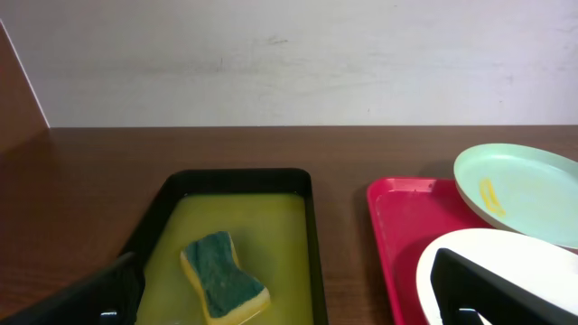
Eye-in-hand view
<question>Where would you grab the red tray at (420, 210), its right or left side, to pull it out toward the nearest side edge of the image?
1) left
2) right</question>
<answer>2</answer>
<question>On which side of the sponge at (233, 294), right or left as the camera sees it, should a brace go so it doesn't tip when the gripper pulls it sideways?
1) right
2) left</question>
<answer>1</answer>
